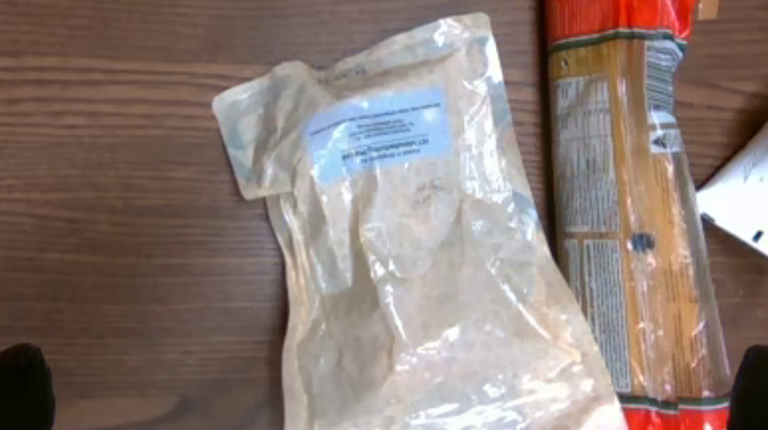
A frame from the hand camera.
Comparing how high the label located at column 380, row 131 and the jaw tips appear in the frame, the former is higher.
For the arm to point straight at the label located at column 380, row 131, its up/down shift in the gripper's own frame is 5.3 centimeters down.
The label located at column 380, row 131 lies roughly 21.6 centimeters from the fingertips.
